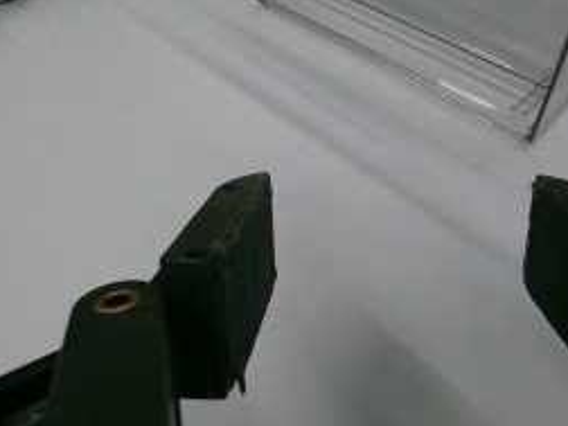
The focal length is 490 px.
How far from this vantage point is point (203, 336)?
0.077 m

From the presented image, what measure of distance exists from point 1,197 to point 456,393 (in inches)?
6.54

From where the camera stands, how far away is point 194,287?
74mm

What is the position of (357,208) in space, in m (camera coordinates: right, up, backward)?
(0.026, 0.002, -0.168)

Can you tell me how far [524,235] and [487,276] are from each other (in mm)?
21

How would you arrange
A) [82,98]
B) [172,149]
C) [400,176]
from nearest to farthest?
[400,176] → [172,149] → [82,98]

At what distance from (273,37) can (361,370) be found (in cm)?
16.4

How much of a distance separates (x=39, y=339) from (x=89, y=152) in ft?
0.245

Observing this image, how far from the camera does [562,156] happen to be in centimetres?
17.1

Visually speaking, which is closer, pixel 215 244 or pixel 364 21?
pixel 215 244

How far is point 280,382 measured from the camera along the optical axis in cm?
13.6

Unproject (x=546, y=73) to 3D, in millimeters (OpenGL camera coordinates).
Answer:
(117, 62, -201)

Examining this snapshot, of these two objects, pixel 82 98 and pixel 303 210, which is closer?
pixel 303 210

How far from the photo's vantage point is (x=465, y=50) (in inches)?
8.45

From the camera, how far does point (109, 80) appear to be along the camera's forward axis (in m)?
0.224

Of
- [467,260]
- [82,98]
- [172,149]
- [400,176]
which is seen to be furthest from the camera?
[82,98]

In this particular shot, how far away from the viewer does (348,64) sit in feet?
0.709

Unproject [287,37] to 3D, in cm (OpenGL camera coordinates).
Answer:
(0.2, 8.4, -23.3)

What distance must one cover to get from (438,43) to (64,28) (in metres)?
0.181

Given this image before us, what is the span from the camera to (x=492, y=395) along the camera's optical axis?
0.414ft

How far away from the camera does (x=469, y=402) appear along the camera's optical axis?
126 millimetres

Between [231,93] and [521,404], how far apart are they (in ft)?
0.522

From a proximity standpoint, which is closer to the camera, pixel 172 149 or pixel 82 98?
pixel 172 149
